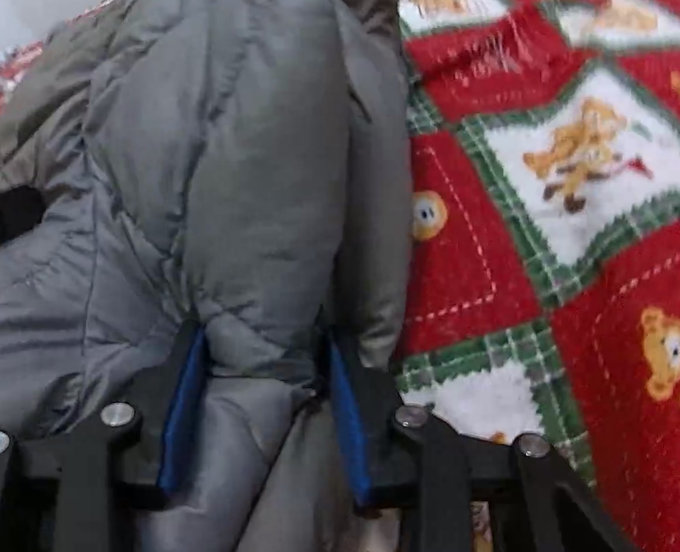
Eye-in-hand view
> What's the 3D distance pixel <77, 233> to pixel <217, 248>, in millimeters?
Roughly 51 mm.
> Estimate how far from the lens pixel <204, 16> is. Give it in millimeters.
Roughly 108 mm.
> Give me the range from the camera to pixel <201, 109>. Give it in millimeters.
Roughly 98 mm.
> I'd like the distance from the camera to pixel <64, 380>. Give it in millimeters.
Roughly 90 mm.
